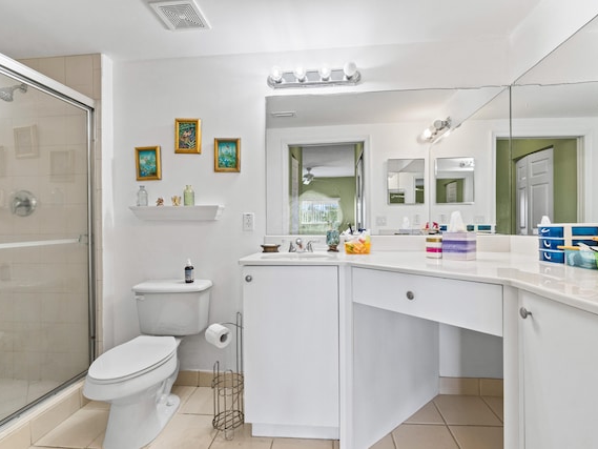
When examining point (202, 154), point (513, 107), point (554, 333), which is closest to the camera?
point (554, 333)

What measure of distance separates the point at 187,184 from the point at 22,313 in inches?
42.0

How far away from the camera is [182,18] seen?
1.66 m

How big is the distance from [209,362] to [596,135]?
2238 millimetres

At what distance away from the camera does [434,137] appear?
1.90 meters

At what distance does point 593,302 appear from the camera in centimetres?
64

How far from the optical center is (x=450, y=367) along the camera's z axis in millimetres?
1900

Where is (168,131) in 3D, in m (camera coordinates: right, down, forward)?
(-0.82, -0.59, 2.09)

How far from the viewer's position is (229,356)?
2.05 meters

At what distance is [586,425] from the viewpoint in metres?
0.67

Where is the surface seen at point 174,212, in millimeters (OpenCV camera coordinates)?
(-756, -71, 2012)

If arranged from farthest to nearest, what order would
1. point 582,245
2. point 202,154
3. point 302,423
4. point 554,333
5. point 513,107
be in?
1. point 202,154
2. point 513,107
3. point 302,423
4. point 582,245
5. point 554,333

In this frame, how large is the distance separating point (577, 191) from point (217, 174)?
1.82 meters

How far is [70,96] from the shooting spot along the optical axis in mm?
1927

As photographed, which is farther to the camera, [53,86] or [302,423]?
[53,86]

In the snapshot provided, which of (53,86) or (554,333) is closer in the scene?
(554,333)

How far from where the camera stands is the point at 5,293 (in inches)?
64.0

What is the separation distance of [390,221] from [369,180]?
0.27 metres

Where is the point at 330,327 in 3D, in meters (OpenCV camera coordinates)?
(0.14, 0.46, 1.46)

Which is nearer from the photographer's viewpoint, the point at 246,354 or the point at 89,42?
the point at 246,354

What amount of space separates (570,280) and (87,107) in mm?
2518

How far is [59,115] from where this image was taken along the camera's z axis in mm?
1889

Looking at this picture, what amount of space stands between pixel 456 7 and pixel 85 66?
2166 mm
